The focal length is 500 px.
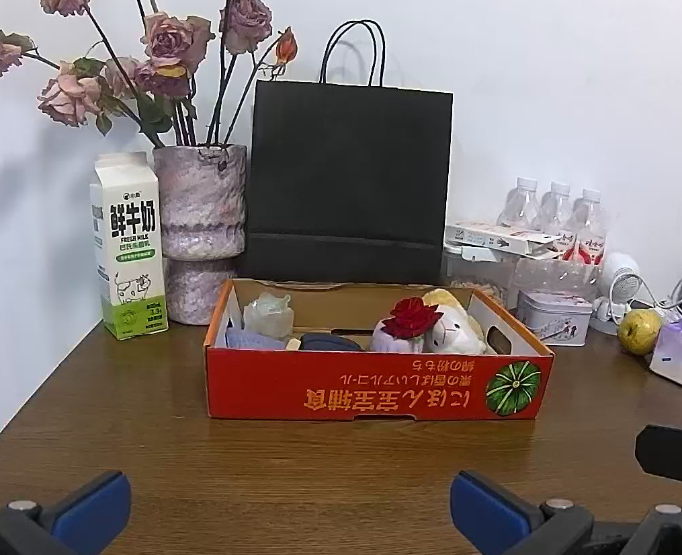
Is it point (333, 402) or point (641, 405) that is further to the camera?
point (641, 405)

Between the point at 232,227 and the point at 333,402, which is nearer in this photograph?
the point at 333,402

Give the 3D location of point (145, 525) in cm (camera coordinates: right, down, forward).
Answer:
(-13.1, 16.4, 28.9)

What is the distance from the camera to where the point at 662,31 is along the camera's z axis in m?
0.70

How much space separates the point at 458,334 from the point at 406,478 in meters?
0.17

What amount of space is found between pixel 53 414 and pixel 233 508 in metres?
0.23

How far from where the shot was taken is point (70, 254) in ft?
2.38

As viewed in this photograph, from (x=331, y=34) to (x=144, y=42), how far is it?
0.30 m

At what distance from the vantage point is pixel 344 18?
2.226 feet

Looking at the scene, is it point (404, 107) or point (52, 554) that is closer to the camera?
point (52, 554)

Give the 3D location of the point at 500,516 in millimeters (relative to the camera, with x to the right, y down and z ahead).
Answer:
(39, 55, 105)

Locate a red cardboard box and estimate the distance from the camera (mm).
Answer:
[378,387], 437 mm

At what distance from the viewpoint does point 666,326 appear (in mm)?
587

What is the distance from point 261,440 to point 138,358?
0.735 feet

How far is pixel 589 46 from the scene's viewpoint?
2.326 ft

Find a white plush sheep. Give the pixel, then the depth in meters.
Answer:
(459, 330), 0.500 meters

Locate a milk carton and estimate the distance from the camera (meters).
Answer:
[130, 263], 0.579 meters

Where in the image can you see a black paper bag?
[348,186]

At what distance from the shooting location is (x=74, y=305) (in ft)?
2.46

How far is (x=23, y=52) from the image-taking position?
1.614ft

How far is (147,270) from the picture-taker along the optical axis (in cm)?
59.7

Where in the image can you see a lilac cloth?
(250, 340)
